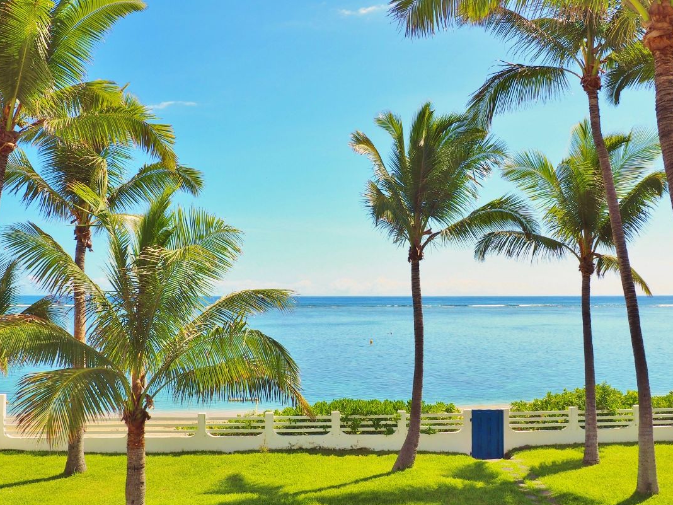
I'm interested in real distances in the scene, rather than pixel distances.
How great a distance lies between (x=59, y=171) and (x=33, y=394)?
6572 millimetres

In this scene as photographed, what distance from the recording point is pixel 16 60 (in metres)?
7.40

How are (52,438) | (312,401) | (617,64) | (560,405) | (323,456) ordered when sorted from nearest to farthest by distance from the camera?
(52,438) → (617,64) → (323,456) → (560,405) → (312,401)

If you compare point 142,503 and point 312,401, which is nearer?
point 142,503

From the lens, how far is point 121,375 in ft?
23.4

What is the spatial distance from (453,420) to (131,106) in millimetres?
10160

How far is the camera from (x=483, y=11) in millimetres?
6109

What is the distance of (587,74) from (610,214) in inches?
109

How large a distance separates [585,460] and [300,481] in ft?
20.0

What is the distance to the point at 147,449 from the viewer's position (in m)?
13.0

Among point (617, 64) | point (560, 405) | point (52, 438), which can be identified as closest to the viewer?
point (52, 438)

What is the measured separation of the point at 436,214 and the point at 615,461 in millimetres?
6620

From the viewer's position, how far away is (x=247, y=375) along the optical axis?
7.52 meters

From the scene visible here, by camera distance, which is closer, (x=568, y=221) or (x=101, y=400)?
(x=101, y=400)

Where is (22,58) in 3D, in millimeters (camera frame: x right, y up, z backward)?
(-4129, 2549, -7351)

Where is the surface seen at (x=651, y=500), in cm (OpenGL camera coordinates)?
(524, -413, -875)

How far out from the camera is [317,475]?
1100 centimetres

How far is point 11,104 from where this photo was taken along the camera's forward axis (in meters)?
7.85

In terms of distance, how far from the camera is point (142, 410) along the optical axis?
7.57 metres

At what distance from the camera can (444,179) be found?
11.5m

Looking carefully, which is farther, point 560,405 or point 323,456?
point 560,405

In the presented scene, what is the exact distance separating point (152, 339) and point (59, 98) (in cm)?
426

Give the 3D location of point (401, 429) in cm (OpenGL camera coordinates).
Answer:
(160, -437, -1329)
